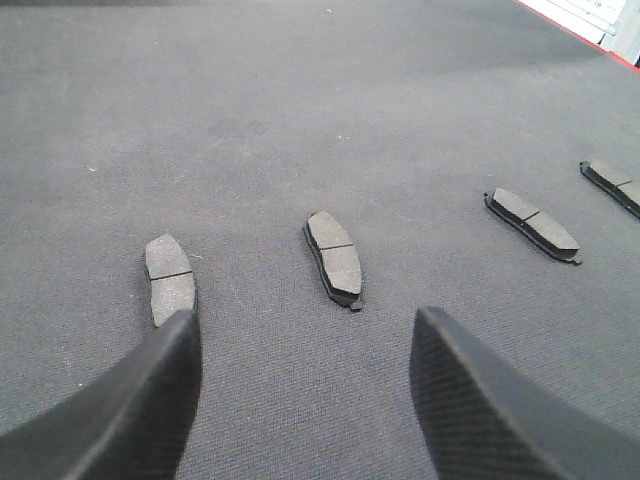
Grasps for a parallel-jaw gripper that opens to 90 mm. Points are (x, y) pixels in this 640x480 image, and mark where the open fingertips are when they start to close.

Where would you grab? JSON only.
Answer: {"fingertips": [[303, 261], [363, 254]]}

